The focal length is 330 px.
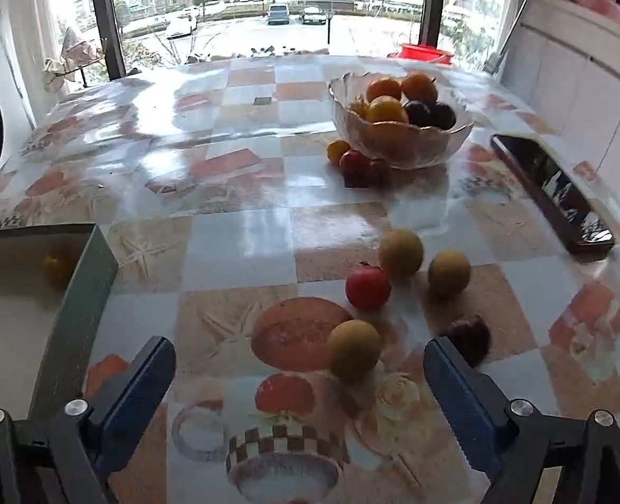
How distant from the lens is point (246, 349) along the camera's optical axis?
149mm

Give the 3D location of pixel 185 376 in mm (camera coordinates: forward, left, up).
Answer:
(137, 58, -59)

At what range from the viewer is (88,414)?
60mm

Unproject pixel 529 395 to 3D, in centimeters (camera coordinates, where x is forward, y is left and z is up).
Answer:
(12.8, -11.4, -7.4)

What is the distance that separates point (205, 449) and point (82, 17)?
1.911 m

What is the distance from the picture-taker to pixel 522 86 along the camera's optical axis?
4.339 ft

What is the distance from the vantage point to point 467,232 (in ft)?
0.672

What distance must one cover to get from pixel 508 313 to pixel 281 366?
0.428ft

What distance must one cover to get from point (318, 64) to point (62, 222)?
0.404 meters

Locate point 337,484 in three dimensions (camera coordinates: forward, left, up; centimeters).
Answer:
(10.7, -1.2, -9.4)

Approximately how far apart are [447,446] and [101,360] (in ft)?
0.566

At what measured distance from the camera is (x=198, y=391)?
0.133 meters

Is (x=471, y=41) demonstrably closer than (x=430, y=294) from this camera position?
No

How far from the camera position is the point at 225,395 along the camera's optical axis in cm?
13.3

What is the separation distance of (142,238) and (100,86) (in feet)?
1.465

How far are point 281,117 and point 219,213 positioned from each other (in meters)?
0.149

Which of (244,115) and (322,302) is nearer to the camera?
(322,302)

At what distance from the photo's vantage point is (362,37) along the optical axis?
1893 millimetres

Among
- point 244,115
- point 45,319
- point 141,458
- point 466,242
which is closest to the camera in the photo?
point 141,458

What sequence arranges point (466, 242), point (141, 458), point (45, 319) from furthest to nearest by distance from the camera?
point (466, 242), point (45, 319), point (141, 458)

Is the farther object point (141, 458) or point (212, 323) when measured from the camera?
point (212, 323)

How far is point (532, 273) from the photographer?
18.0cm

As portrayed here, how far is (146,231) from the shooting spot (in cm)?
19.9
